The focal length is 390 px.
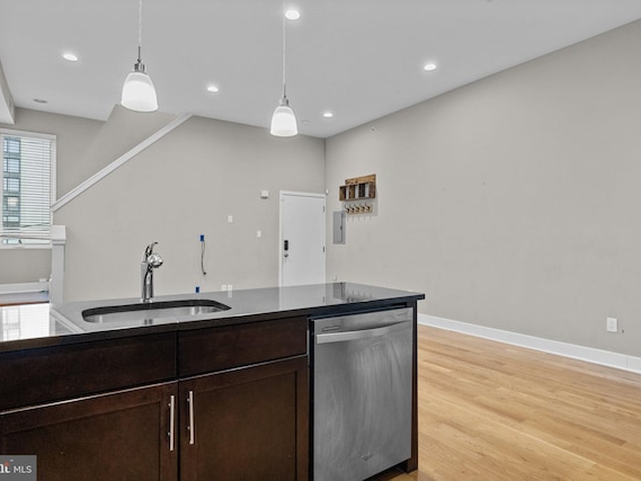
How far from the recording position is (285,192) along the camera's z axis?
7021mm

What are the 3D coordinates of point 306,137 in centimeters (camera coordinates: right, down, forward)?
(-25, -190, 727)

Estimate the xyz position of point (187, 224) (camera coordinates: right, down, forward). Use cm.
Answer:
(-209, -25, 617)

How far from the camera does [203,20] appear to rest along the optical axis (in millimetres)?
3495

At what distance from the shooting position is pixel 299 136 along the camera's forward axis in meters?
7.21

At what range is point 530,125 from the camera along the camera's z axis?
167 inches

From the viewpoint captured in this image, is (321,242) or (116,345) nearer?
(116,345)

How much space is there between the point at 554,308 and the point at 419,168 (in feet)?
8.13

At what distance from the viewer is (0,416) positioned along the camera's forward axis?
41.8 inches

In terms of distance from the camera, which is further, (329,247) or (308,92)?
(329,247)

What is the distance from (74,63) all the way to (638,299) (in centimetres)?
610

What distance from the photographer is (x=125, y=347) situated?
124cm

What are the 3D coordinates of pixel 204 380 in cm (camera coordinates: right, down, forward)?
(-41, 49, 138)

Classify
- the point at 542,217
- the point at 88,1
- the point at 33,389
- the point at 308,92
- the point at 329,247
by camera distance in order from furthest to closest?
1. the point at 329,247
2. the point at 308,92
3. the point at 542,217
4. the point at 88,1
5. the point at 33,389

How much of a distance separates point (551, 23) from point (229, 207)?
488cm

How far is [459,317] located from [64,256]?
5191mm

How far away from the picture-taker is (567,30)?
366 centimetres

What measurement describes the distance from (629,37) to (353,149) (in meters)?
3.92

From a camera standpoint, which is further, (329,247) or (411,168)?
(329,247)

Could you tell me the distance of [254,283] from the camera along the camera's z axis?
6760mm

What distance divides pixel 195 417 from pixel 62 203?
4.92 m

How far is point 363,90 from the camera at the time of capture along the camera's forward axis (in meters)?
5.14

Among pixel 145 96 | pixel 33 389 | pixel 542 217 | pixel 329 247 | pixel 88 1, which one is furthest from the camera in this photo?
pixel 329 247
